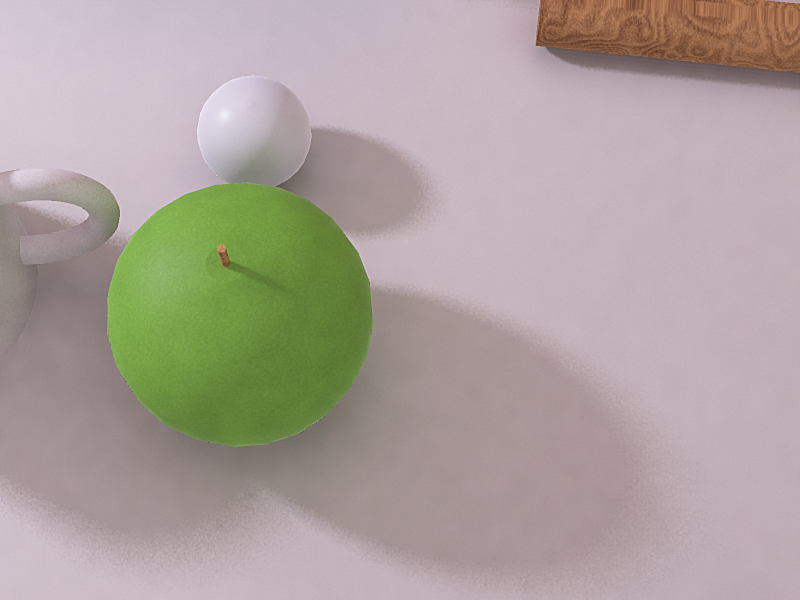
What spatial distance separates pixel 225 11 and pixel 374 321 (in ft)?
0.463

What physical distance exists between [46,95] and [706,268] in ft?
0.821

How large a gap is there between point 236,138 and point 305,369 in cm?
9.9

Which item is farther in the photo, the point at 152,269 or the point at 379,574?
the point at 379,574

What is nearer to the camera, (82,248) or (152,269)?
(152,269)

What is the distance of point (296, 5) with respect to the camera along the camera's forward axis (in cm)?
51.3

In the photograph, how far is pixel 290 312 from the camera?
0.385 meters

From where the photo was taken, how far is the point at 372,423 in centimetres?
44.7

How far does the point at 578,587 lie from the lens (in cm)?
42.5

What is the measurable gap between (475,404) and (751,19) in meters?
0.172

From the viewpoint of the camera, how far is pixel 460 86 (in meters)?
0.498

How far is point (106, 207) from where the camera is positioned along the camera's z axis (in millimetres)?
425

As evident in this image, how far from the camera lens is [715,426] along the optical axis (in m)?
0.446

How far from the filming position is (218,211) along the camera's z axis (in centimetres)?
39.6

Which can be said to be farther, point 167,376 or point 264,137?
point 264,137

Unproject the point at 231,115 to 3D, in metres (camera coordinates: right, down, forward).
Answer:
(-0.057, -0.062, 0.449)

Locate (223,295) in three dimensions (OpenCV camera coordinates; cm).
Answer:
(-5.1, -0.1, 38.3)

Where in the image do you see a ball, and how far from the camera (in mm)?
[254,131], 448 mm
